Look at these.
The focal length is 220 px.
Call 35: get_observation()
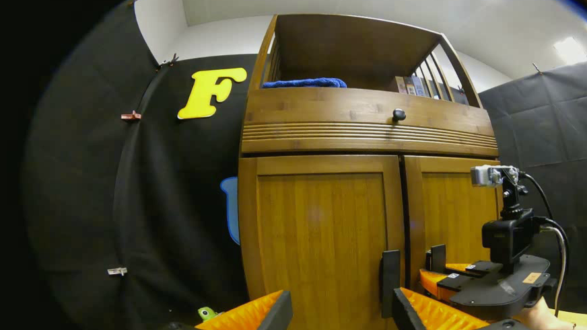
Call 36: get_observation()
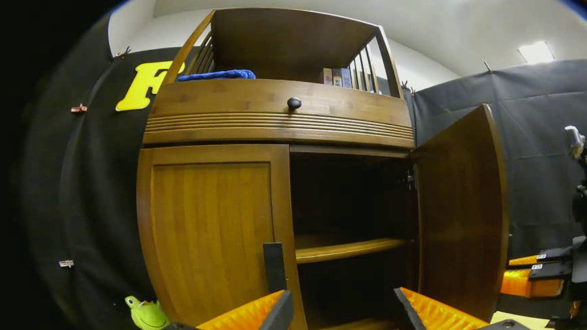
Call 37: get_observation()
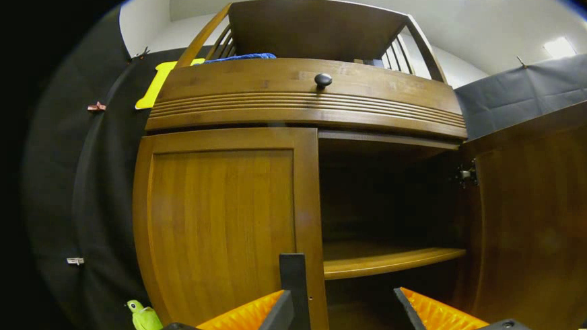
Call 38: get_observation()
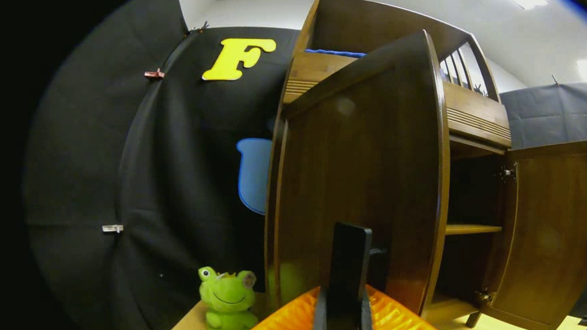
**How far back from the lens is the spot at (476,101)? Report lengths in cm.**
approximately 37.4 cm

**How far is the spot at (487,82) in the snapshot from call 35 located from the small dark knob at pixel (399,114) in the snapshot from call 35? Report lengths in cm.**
approximately 221.3 cm

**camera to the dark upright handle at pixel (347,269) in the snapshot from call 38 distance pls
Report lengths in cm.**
approximately 11.1 cm

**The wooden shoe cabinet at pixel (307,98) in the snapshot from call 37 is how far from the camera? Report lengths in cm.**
approximately 32.0 cm

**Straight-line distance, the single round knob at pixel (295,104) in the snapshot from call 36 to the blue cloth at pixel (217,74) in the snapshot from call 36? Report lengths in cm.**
approximately 22.5 cm

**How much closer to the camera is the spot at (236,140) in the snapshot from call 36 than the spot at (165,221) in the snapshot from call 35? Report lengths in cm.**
36.0 cm

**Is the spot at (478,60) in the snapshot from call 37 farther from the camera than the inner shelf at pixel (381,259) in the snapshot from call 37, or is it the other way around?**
the spot at (478,60) in the snapshot from call 37

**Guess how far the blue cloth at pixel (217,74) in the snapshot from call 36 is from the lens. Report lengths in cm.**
approximately 44.7 cm

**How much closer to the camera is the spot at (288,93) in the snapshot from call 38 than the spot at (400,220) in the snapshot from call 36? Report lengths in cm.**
7.3 cm

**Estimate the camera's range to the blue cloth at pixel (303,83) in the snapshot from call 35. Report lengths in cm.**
approximately 46.2 cm

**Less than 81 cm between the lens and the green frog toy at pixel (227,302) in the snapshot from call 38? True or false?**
true

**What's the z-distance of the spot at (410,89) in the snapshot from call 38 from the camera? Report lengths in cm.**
approximately 14.5 cm

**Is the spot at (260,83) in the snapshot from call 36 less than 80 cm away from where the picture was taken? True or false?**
true

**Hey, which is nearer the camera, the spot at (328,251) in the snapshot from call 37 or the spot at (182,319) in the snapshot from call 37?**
the spot at (182,319) in the snapshot from call 37

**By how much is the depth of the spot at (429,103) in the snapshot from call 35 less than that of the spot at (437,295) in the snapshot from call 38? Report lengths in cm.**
7.3 cm

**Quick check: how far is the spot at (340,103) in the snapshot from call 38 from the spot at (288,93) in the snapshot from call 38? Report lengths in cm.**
approximately 17.2 cm

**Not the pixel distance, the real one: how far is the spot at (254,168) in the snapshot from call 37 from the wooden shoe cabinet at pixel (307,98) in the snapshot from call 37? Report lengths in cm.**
approximately 14.3 cm

